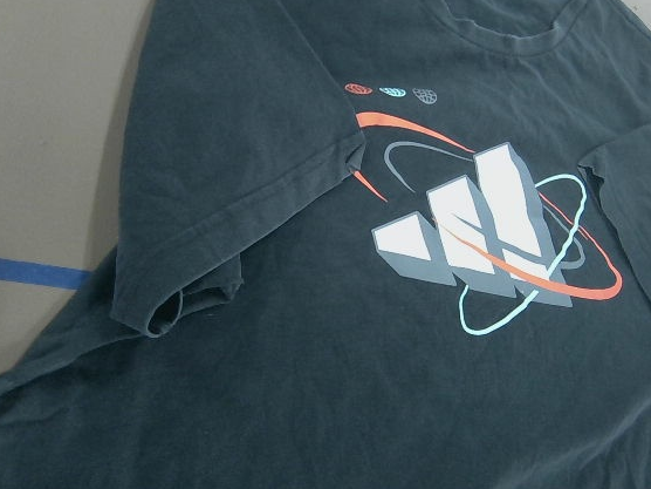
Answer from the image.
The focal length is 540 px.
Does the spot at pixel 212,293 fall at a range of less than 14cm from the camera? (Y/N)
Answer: N
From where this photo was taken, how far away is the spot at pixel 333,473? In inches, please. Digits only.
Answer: 11.7
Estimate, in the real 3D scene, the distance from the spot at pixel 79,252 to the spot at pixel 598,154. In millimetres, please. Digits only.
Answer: 381
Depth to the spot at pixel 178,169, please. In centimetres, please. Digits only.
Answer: 27.9
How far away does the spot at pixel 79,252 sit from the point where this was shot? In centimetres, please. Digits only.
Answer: 27.4
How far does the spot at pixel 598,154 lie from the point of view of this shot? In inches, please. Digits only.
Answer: 16.8
